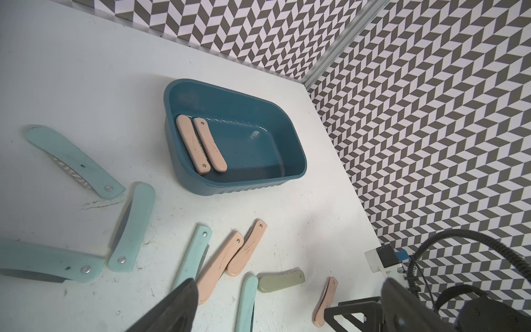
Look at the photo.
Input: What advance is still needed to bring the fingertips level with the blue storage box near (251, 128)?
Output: Something like 36.4 centimeters.
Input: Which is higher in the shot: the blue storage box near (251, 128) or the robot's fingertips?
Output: In the shot, the blue storage box near (251, 128) appears higher than the robot's fingertips.
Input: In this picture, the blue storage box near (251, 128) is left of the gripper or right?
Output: My answer: left.
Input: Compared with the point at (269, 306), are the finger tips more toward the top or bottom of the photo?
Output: The finger tips are nearer the top of the photo than the point at (269, 306).
